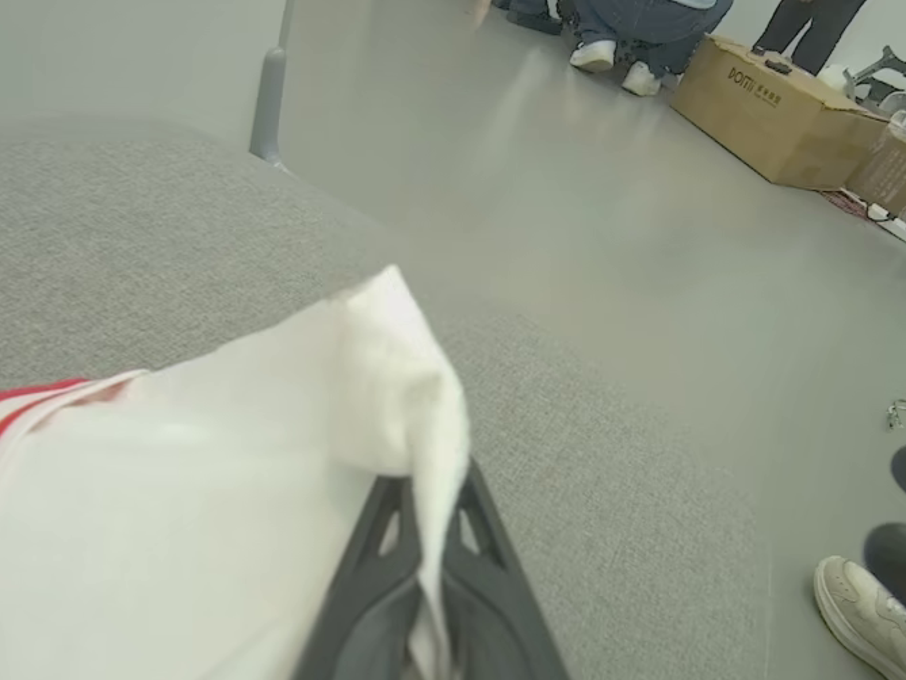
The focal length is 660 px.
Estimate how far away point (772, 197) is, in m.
2.19
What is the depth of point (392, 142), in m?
1.58
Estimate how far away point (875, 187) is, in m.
2.31
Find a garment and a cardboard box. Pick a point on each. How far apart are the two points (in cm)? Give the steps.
Garment: pixel (629, 16), depth ≈ 236.0 cm
Cardboard box: pixel (772, 114), depth ≈ 217.9 cm
Offset in the image plane ≈ 60.8 cm
Depth offset = 236.0 - 217.9 = 18.1 cm
Straight-line distance = sqrt(offset in the image plane^2 + depth offset^2) = sqrt(60.8^2 + 18.1^2) = 63.4 cm
